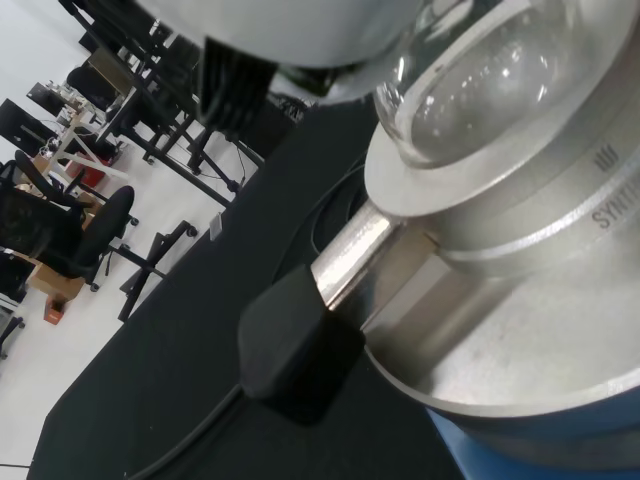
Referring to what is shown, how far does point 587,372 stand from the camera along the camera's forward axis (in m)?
0.115

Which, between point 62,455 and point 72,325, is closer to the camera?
point 62,455

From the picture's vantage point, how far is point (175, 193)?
353.8 centimetres

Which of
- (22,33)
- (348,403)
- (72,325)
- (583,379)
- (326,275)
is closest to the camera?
(583,379)

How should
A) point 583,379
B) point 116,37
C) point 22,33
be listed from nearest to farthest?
point 583,379 < point 116,37 < point 22,33

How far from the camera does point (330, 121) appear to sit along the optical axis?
57.8 cm

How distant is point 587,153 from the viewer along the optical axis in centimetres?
11.8

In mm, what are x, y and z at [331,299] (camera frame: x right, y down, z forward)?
(2, 15, 153)

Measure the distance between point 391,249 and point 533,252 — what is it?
0.109 ft

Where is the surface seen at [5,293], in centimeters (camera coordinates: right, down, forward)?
(-240.5, 39.9, 467.8)

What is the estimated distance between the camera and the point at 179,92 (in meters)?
2.183

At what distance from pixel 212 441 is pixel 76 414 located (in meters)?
0.308

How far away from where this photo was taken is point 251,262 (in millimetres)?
524

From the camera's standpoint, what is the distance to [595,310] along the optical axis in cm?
12.1

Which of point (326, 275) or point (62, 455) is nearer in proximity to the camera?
point (326, 275)

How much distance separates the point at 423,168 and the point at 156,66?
2048mm

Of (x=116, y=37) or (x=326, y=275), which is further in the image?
(x=116, y=37)

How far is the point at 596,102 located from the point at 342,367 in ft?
0.271

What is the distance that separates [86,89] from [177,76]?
1765mm

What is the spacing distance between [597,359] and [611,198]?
3.2cm

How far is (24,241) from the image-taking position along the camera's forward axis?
3.092m

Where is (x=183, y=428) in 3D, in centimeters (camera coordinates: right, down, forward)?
(-10.0, 13.5, 44.1)

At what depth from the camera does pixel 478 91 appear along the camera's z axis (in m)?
0.129
